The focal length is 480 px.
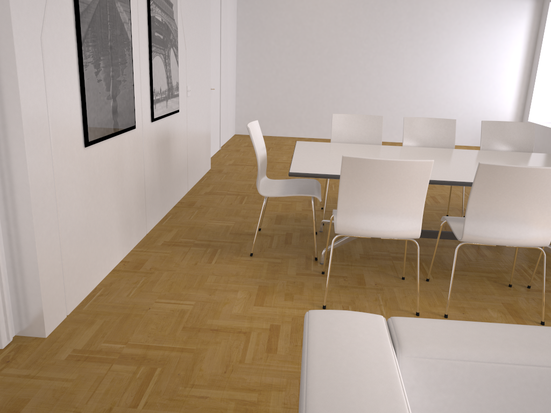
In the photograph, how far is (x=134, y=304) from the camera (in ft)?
9.07

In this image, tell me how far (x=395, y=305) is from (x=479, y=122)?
6.74 m

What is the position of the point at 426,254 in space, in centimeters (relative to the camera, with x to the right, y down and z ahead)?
(116, 45, 366)

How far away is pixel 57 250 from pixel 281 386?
133 cm

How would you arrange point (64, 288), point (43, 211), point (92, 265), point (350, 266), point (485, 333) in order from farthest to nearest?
point (350, 266) > point (92, 265) > point (64, 288) > point (43, 211) > point (485, 333)

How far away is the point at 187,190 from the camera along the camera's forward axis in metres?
5.06

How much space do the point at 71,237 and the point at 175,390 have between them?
1068 millimetres

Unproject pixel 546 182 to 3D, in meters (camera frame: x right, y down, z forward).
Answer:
(1.40, -0.07, 2.45)

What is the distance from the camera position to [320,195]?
11.4ft

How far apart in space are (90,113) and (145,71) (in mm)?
1007

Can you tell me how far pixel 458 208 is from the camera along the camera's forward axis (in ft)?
15.9

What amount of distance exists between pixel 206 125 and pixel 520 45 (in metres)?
5.84

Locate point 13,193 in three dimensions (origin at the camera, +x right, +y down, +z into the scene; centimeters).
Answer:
(-121, -1, 221)

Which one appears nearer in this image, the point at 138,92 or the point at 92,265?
the point at 92,265

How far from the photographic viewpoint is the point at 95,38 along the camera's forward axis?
272 centimetres

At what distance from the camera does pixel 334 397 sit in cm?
81

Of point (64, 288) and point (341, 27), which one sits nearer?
point (64, 288)

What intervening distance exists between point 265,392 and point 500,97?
799 cm

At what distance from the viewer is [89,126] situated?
2706mm

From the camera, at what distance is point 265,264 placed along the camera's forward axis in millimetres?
3365

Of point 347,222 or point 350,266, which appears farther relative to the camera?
point 350,266

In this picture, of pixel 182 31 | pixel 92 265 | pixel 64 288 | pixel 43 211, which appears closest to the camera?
pixel 43 211

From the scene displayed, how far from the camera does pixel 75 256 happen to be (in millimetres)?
2665
